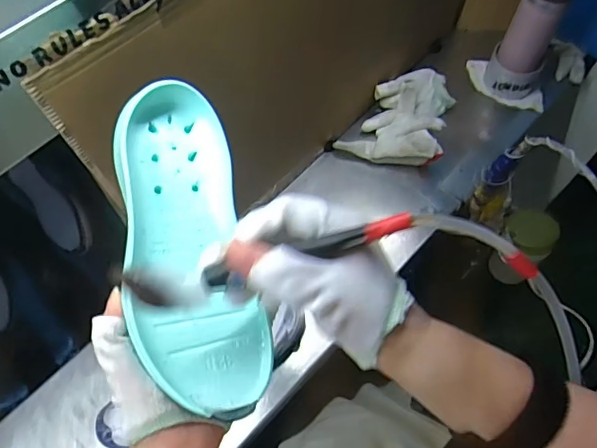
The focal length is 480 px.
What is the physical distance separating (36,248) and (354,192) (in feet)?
1.570

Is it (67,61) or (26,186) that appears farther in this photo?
(26,186)

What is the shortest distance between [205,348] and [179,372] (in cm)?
2.2

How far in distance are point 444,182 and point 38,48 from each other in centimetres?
56.9

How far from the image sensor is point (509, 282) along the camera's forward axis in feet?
2.601

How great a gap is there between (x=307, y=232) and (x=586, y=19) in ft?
2.475

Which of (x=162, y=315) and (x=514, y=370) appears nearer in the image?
(x=514, y=370)

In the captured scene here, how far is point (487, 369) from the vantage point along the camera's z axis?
0.264 meters

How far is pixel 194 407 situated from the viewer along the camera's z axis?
29.1 centimetres

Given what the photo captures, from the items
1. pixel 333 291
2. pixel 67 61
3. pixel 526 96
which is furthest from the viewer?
pixel 526 96

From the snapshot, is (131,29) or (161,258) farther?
(131,29)

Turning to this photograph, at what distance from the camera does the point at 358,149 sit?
733mm

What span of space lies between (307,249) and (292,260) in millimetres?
21

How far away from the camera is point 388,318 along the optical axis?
0.260 meters

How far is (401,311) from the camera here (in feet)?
0.862

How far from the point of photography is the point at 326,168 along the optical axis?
74.3 centimetres

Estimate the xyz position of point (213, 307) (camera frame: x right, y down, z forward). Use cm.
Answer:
(-5.7, 5.6, 32.3)

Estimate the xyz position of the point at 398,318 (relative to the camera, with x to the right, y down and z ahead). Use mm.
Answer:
(54, 51, 260)

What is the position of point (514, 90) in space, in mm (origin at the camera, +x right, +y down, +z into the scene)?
(347, -213, 769)

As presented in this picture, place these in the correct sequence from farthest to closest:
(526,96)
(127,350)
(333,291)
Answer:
(526,96) > (127,350) > (333,291)

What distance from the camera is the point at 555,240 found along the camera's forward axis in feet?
2.301

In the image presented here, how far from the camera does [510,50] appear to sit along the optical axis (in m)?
0.739
